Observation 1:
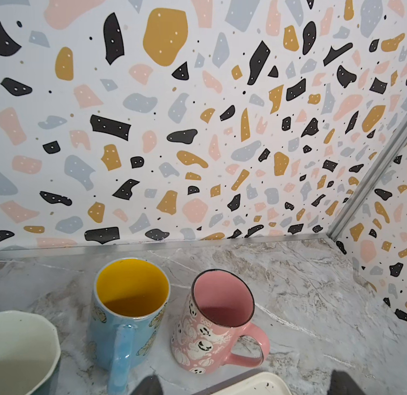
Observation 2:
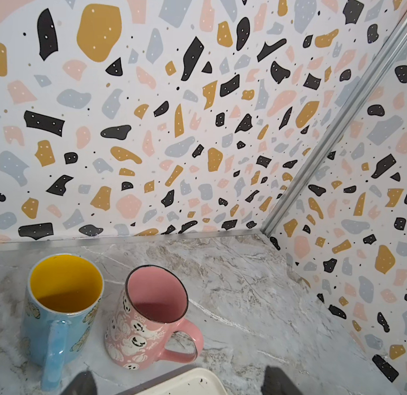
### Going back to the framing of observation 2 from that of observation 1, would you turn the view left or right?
right

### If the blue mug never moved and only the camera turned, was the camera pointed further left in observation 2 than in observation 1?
no

